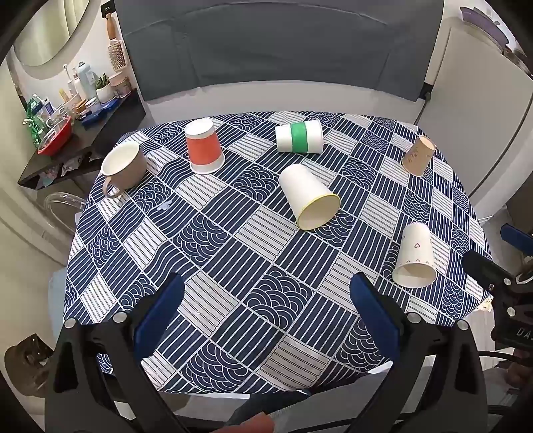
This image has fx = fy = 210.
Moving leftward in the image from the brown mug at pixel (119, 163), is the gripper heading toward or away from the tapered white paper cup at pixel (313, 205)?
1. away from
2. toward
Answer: 1
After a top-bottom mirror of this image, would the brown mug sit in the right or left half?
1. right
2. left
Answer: 2
